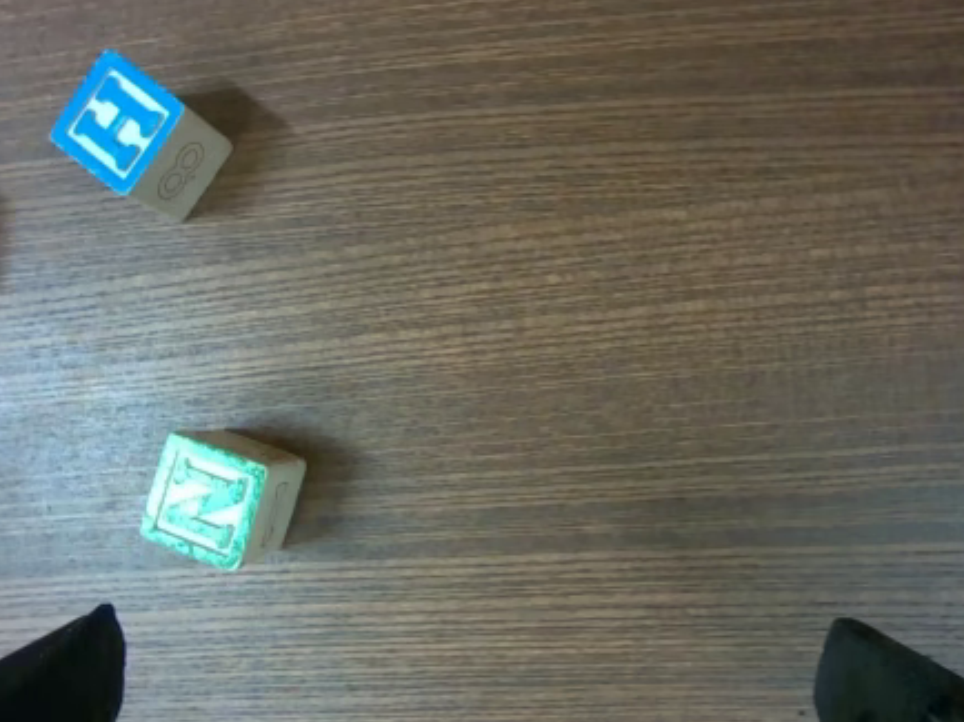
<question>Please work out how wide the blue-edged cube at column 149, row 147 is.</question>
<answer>0.029 meters</answer>
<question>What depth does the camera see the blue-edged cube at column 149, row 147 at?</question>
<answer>0.191 meters</answer>
